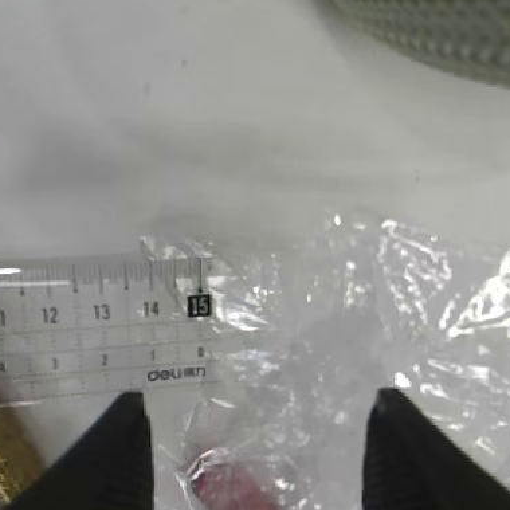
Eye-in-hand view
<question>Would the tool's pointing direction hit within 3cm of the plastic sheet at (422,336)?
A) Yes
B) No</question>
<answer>B) No</answer>
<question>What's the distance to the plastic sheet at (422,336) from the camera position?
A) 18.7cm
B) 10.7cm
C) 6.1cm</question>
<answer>A) 18.7cm</answer>
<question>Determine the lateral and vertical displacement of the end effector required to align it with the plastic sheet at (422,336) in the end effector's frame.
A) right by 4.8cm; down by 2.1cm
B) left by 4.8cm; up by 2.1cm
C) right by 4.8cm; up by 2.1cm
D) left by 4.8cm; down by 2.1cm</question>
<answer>A) right by 4.8cm; down by 2.1cm</answer>
